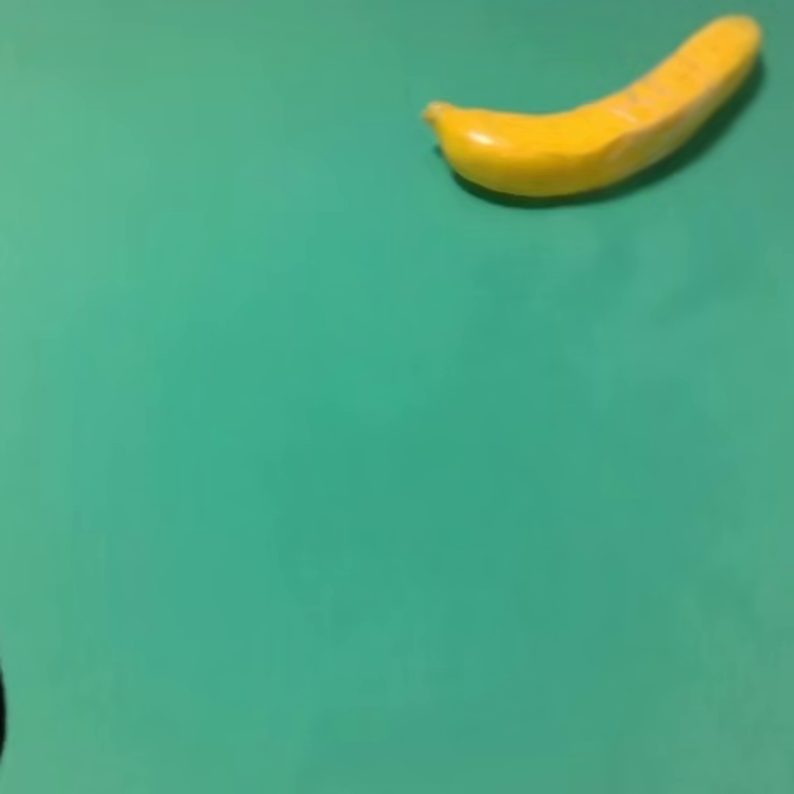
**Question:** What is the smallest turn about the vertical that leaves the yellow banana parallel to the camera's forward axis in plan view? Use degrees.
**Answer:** 64 degrees.

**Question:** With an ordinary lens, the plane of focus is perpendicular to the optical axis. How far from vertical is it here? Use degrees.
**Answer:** 58 degrees.

